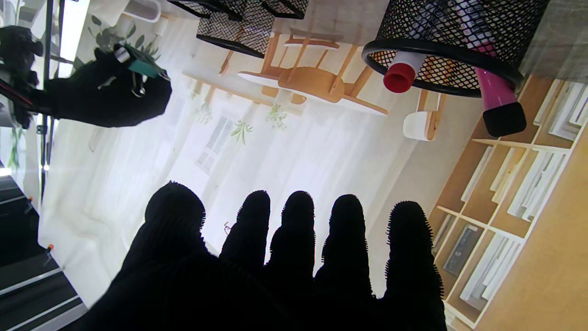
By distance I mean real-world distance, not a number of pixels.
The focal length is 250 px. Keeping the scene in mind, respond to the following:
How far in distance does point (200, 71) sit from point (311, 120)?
444 mm

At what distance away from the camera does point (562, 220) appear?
30.8 centimetres

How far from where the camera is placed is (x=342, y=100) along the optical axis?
48.2 cm

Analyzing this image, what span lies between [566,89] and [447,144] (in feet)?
0.503

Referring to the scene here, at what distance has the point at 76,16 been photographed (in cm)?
107.2

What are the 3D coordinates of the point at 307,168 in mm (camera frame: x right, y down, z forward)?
(39, -2, 496)

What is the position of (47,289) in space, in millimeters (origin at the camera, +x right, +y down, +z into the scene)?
(-2025, 1017, 2073)

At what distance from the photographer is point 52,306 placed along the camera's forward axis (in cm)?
202.3

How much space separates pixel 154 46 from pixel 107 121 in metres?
0.739

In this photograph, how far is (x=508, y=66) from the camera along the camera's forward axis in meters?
0.118

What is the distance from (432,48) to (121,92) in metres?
0.339

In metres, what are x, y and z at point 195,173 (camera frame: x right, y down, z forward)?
(-0.252, 0.012, 0.685)

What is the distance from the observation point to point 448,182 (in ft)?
1.225

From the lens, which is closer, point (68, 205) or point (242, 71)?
point (242, 71)

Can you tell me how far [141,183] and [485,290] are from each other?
0.904m

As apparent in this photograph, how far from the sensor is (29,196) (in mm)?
1312

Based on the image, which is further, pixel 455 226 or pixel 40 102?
pixel 455 226

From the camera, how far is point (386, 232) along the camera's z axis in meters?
0.406

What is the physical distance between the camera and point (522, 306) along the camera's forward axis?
1.035 ft

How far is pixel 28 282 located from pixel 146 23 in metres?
2.447

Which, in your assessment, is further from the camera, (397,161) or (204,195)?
(204,195)

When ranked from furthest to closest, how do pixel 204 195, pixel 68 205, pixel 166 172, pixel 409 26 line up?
pixel 68 205
pixel 166 172
pixel 204 195
pixel 409 26

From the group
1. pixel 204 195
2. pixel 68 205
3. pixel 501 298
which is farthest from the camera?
pixel 68 205
